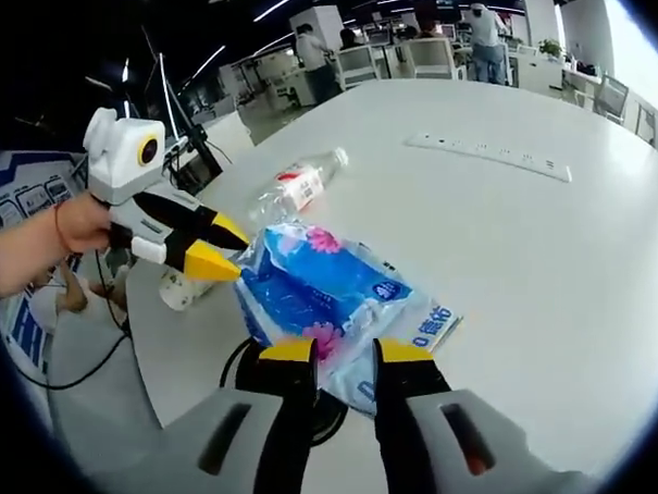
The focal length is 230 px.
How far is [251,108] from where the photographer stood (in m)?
4.188

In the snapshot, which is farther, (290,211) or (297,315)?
(290,211)

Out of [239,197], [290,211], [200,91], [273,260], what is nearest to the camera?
[273,260]

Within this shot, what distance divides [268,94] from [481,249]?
537.3cm

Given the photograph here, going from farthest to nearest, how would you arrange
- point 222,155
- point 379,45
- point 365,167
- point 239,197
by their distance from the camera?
1. point 379,45
2. point 222,155
3. point 239,197
4. point 365,167

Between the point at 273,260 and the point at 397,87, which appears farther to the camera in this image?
the point at 397,87

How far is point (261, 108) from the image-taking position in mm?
4215

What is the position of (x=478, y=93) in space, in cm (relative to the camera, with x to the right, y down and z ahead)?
(44.1, -45.6, 46.0)

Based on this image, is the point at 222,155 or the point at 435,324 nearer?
the point at 435,324

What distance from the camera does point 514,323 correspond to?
0.133 metres

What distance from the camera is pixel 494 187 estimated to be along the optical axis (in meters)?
0.228

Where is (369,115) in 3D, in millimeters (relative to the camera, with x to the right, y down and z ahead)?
(97, -325, 498)

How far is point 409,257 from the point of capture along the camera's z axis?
0.213 m

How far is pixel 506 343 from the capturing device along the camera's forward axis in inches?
5.04

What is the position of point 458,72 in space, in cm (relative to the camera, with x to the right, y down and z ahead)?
(122.2, -166.1, 145.1)

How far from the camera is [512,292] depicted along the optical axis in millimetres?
150

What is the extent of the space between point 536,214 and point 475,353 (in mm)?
178

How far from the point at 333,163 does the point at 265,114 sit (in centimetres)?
484.0

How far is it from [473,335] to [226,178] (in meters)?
0.573

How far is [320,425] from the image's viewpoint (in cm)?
13.3

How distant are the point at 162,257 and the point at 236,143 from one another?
1.957 metres

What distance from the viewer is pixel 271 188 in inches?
11.27

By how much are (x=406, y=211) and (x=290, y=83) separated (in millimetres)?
4464
